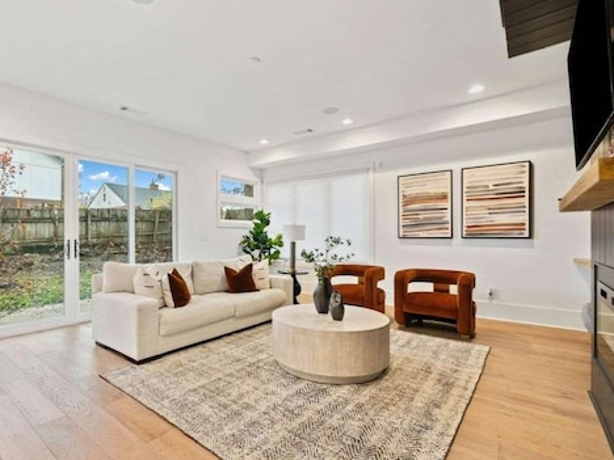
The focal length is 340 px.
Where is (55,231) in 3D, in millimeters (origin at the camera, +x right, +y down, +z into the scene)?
(-3239, 17, 4041)

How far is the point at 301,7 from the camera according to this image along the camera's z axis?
255cm

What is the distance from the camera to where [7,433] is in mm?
1831

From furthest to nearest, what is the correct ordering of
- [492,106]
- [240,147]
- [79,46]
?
[240,147] → [492,106] → [79,46]

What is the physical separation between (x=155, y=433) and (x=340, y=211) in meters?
4.79

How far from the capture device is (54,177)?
4035 mm

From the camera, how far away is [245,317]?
3.95m

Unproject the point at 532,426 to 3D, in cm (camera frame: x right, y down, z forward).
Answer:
(132, 118, 227)

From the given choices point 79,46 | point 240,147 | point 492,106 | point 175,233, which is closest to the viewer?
point 79,46

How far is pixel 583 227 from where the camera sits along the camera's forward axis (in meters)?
4.48

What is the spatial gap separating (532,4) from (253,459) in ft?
10.1

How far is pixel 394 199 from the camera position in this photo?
569 centimetres

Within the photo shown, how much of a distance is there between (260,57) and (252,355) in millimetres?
2838

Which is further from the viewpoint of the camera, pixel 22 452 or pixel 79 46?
pixel 79 46

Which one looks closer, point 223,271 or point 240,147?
point 223,271

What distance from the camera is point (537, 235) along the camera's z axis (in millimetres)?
4742

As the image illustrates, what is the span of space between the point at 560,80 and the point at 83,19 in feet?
15.6

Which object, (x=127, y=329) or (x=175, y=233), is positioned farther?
(x=175, y=233)

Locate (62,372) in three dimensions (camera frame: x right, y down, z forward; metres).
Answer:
(-2.05, 1.20, 2.66)

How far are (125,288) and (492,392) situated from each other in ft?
11.1

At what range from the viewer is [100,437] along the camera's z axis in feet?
6.11

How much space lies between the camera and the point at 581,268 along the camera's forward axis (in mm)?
4457

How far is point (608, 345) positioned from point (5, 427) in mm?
3559
